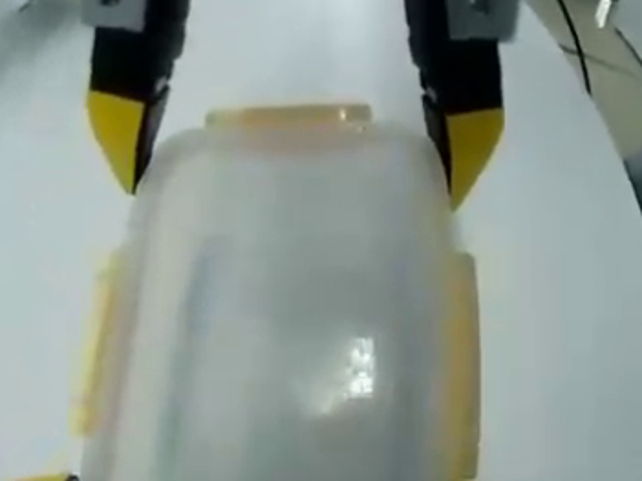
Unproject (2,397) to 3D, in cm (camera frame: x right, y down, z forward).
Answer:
(-19.1, 8.8, 16.0)

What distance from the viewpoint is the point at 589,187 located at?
20.8 cm

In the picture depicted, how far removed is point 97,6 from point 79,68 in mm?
314

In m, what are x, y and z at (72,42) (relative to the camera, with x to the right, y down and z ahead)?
(-0.276, -0.251, 0.346)

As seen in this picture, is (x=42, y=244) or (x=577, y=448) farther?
(x=42, y=244)

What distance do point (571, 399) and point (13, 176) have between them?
0.413m

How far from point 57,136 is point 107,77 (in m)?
0.230

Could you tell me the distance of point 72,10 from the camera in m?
0.409

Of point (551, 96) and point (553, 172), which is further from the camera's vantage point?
point (551, 96)

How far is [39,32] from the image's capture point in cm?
39.7

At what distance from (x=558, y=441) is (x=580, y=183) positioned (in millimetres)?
157

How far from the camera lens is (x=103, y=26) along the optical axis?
0.082 metres

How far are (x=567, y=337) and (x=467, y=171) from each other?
115mm

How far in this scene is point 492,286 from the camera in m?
0.180

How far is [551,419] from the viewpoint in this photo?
0.147 meters

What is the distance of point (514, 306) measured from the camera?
174 millimetres

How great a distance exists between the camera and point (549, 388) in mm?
154

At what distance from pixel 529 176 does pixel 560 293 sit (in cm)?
7.4

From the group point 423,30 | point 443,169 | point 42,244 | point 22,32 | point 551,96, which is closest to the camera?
point 423,30

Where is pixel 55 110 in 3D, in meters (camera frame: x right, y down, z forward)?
(-0.232, -0.130, 0.278)

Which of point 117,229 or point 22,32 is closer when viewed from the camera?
point 117,229

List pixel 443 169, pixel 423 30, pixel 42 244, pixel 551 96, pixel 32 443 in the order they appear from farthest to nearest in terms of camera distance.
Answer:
pixel 551 96 > pixel 42 244 > pixel 32 443 > pixel 443 169 > pixel 423 30

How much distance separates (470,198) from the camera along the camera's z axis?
20.4cm
